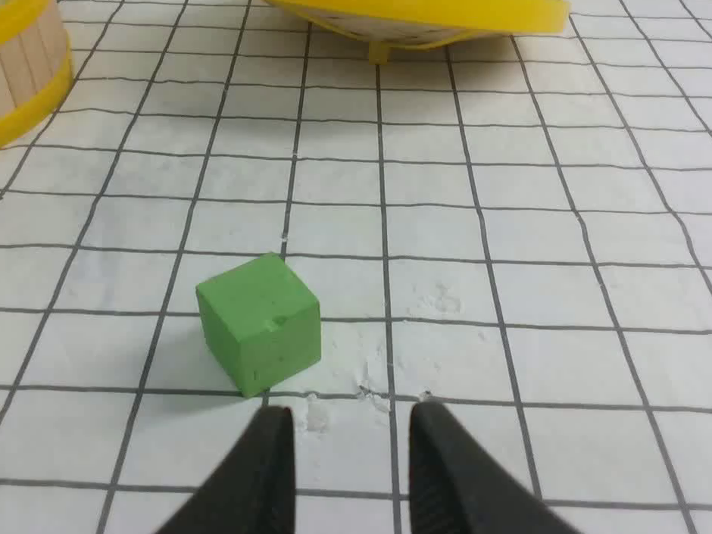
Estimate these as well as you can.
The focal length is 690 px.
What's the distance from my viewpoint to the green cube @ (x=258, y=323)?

It's roughly 24.7 centimetres from the lens.

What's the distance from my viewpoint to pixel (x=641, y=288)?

It's roughly 32.1 centimetres from the lens.

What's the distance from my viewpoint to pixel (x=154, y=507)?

It's roughly 23.0 centimetres from the lens.

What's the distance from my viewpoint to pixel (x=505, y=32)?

It's roughly 37.1 centimetres from the lens.

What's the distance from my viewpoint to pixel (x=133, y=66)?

It's roughly 46.1 centimetres from the lens.

